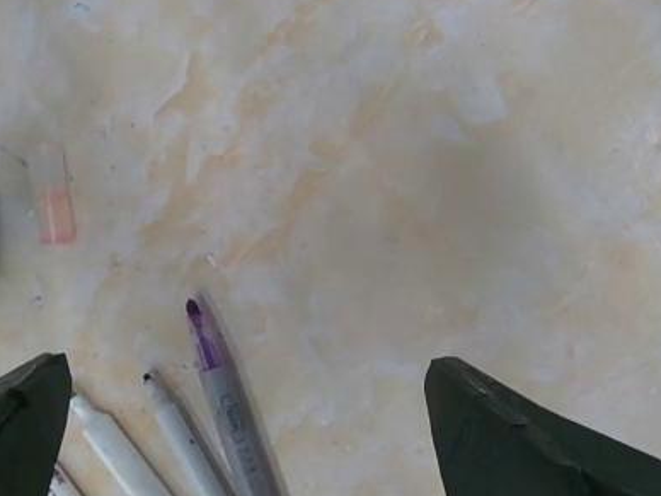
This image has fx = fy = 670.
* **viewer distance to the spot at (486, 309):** 21.2 centimetres
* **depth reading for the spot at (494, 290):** 21.1 centimetres
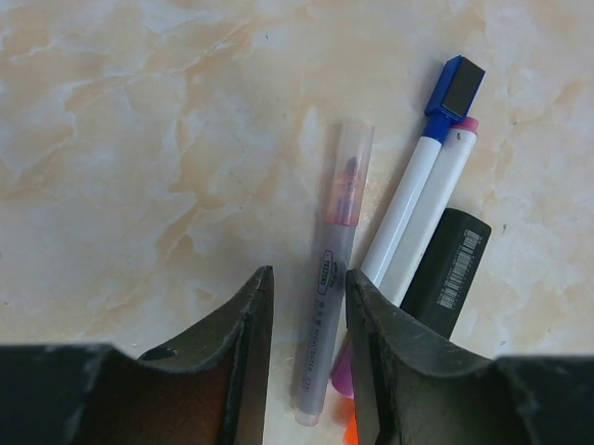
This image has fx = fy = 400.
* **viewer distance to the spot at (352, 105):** 15.6 centimetres
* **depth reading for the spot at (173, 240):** 14.8 centimetres
